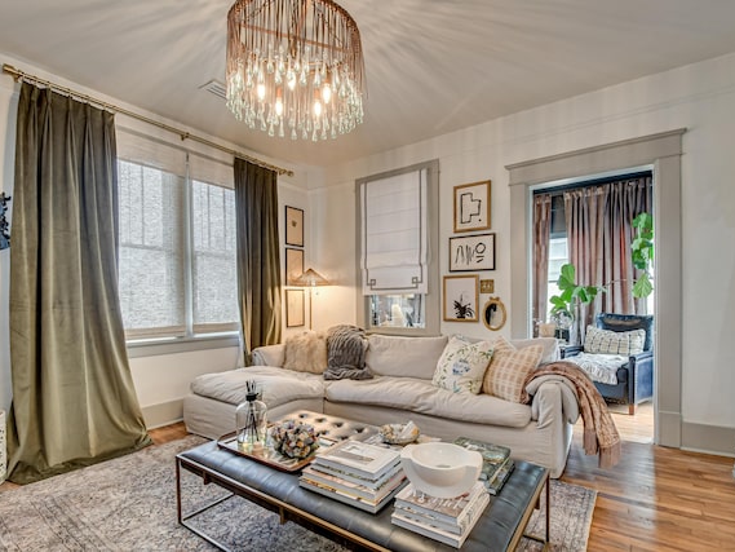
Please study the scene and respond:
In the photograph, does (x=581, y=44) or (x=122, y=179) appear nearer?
(x=581, y=44)

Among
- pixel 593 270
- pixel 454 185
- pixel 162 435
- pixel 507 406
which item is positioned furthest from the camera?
pixel 593 270

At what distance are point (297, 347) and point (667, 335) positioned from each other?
10.1 ft

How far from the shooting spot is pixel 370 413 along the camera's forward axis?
313 cm

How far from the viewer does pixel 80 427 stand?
286 cm

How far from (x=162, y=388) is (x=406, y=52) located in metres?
3.35

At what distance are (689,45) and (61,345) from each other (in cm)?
474

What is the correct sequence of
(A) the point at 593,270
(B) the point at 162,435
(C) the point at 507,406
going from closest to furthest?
1. (C) the point at 507,406
2. (B) the point at 162,435
3. (A) the point at 593,270

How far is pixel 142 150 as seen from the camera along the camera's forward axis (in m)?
3.48

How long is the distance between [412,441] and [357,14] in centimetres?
237

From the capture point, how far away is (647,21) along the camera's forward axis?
2433 millimetres

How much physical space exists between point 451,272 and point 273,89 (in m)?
2.45

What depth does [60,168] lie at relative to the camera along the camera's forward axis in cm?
289

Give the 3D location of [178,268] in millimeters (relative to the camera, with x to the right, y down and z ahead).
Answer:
(-1755, -72, 3776)

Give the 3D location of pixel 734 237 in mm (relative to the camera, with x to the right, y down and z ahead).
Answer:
(2562, -270, 2814)

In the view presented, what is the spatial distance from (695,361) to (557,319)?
2.48m

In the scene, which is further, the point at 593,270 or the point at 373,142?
the point at 593,270

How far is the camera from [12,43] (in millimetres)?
2623

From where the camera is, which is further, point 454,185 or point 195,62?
point 454,185

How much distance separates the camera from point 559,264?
5.92m

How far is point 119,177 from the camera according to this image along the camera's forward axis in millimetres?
3364

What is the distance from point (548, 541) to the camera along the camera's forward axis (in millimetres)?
1807

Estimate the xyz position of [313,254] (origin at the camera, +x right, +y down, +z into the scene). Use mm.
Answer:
(-698, -283, 5218)
